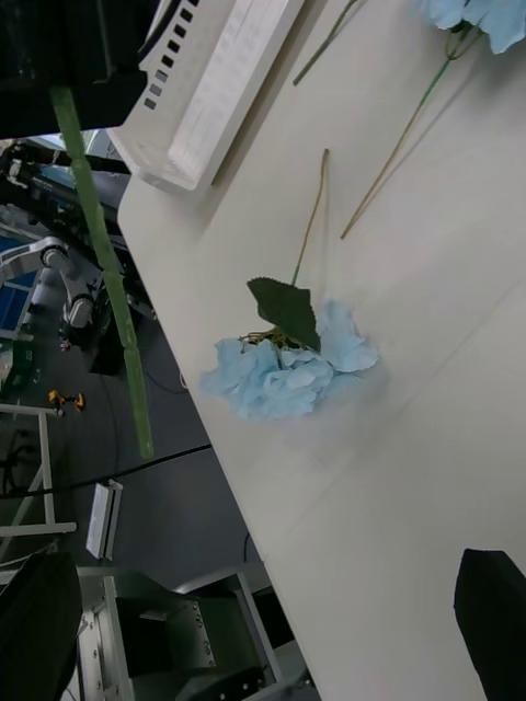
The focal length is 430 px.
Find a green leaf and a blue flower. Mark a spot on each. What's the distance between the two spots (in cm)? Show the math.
Green leaf: pixel (293, 310), depth ~ 33.3 cm
Blue flower: pixel (263, 380), depth ~ 37.6 cm
Difference in the image plane ~ 6.1 cm
Depth difference = 37.6 - 33.3 = 4.3 cm
Straight-line distance = sqrt(difference in the image plane**2 + depth difference**2) = sqrt(6.1**2 + 4.3**2) = 7.5 cm
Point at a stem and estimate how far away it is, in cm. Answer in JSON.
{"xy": [326, 154], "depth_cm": 49.3}
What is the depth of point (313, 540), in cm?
40.3
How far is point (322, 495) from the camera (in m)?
0.405
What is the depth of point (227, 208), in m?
0.644
